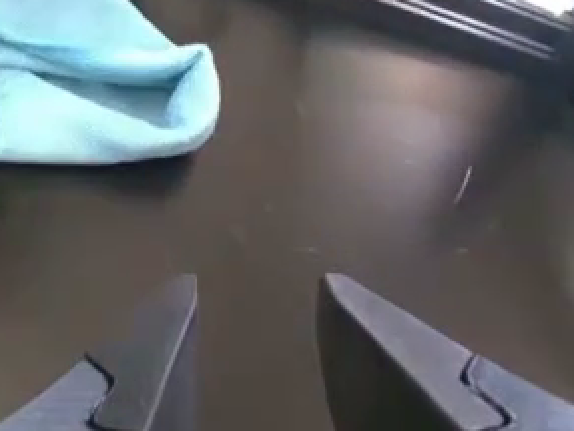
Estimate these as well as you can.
est. distance the point at [529, 330] to the towel at [18, 30]: 29.0 centimeters
straight-line distance the point at [537, 290] to the point at [4, 88]: 29.2 centimeters
the towel at [18, 30] distance from viewpoint: 28.2 centimeters
closer to camera (the point at [475, 142] vs the point at [537, 290]): the point at [537, 290]
